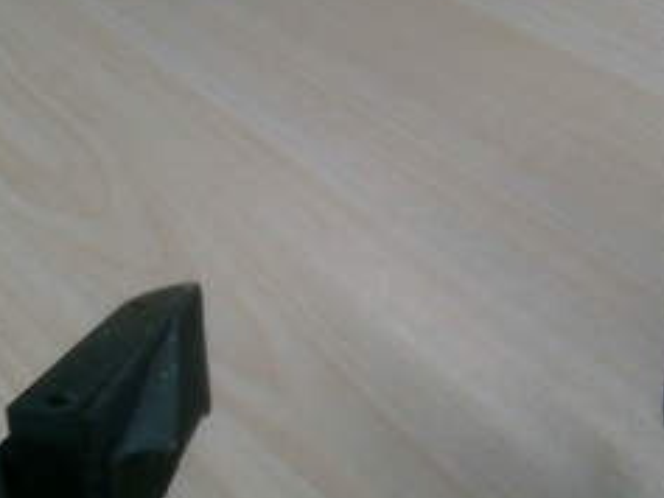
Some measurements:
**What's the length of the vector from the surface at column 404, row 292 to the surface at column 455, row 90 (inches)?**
Approx. 2.7in.

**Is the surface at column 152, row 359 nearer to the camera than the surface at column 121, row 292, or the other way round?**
The surface at column 152, row 359.

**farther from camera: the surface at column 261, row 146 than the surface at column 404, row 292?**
Yes.

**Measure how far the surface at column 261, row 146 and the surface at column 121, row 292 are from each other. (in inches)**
Approx. 2.3in.

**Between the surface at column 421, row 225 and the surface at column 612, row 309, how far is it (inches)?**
Approx. 2.0in.

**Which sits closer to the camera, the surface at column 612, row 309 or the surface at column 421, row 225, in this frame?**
The surface at column 612, row 309.

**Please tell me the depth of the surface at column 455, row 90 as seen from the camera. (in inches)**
Approx. 7.2in.

